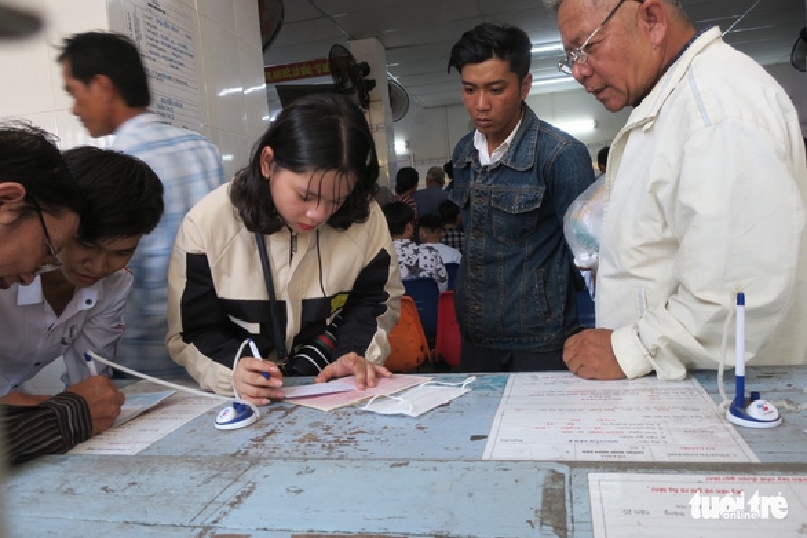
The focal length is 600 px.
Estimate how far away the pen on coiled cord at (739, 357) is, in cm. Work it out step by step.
Opposite edges: (739, 292), (739, 408)
Physical size: about 18.3 cm
Apparent size = 408 - 292 = 116 px
Depth = focal length * physical size / apparent size = 600 * 18.3 / 116 = 94.7 cm
